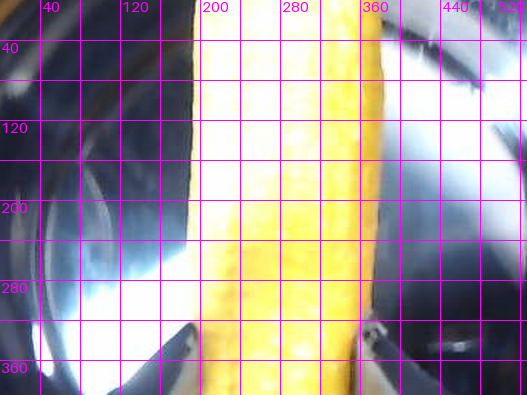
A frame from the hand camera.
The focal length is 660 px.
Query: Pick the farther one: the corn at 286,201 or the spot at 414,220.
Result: spot at 414,220
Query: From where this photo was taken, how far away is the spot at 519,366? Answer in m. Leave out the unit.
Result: 0.197
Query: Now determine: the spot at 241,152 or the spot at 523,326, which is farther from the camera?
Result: spot at 523,326
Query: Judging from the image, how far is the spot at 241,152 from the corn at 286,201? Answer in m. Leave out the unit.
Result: 0.011
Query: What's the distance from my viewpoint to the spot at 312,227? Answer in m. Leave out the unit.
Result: 0.113
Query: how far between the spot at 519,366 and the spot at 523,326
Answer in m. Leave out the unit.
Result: 0.012
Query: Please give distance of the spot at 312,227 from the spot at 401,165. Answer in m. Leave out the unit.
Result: 0.092
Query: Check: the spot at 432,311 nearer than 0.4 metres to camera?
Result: Yes.
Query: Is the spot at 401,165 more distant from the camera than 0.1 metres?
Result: Yes.
